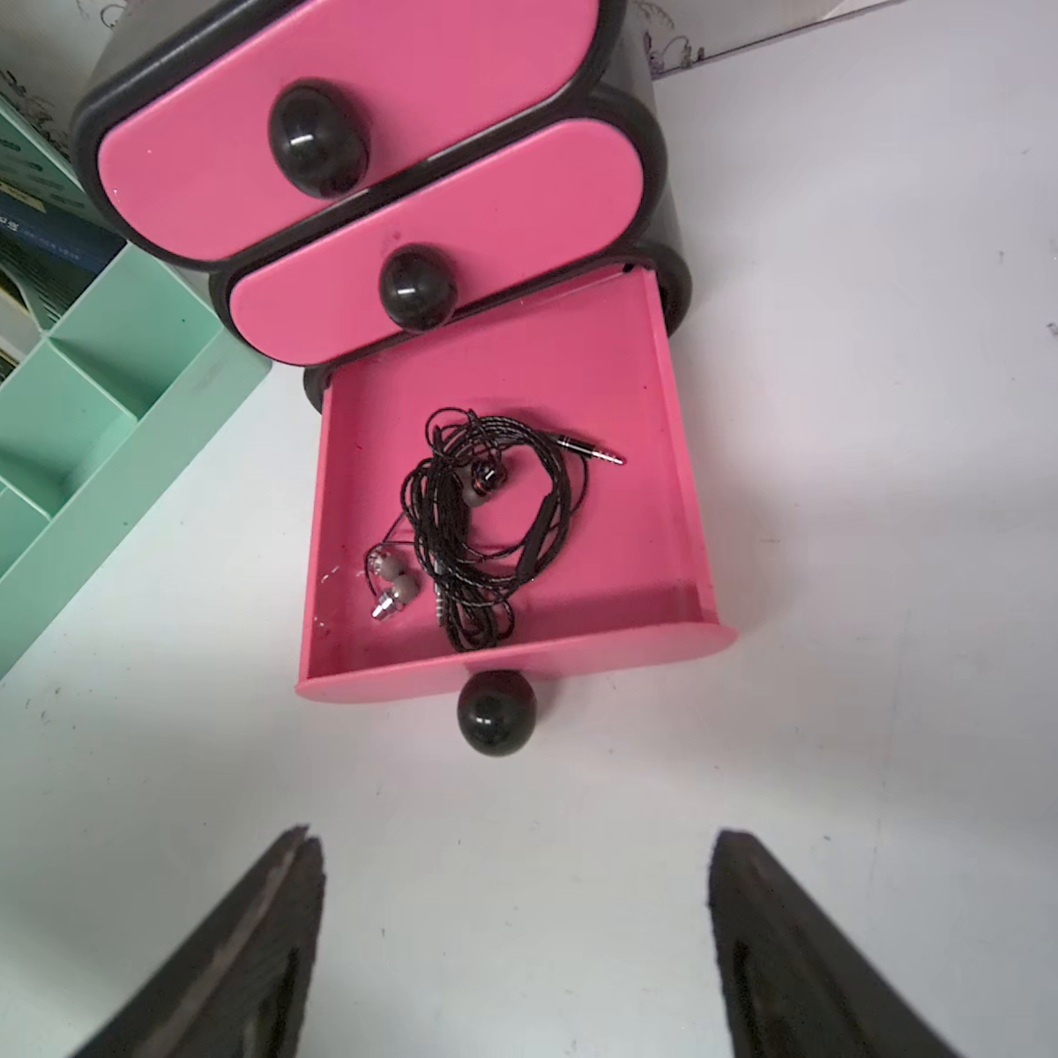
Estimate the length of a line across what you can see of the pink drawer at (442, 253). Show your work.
Real size ≈ 17.8 cm
Opposite edges: (253, 346), (639, 157)
Size in the image = √((639 − 253)² + (346 − 157)²) = 430 px
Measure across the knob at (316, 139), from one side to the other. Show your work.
Real size ≈ 2.8 cm
Opposite edges: (274, 158), (360, 121)
Size in the image = √((360 − 274)² + (158 − 121)²) = 94 px
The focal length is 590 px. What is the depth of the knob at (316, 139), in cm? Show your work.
Depth = focal length × real size / size in the image = 590 × 2.8 / 94 = 17.6 cm
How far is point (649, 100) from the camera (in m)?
0.20
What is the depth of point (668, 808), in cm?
21.1
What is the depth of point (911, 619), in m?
0.20
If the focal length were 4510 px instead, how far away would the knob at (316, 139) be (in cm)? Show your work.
Depth = focal length × real size / size in the image = 4510 × 2.8 / 94 = 134.3 cm
